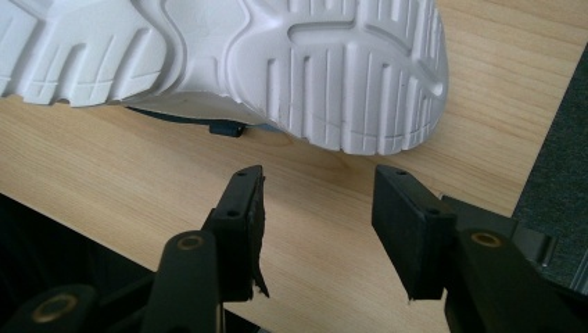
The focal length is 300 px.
From where the picture was taken, pixel <344, 207> is about 19.4 cm away.
Given pixel <402, 175> and pixel <67, 163>, the farther one from the lens is pixel <67, 163>.
Of pixel <61, 231> and pixel <196, 111>, the camera is farther from pixel <61, 231>.
The camera sees pixel <52, 133> at a depth of 22.4 cm.
The estimated depth of pixel <247, 253> from the camera is 7.6 cm.
Pixel <247, 253> lies at a distance from pixel <52, 133> of about 22.9 cm.
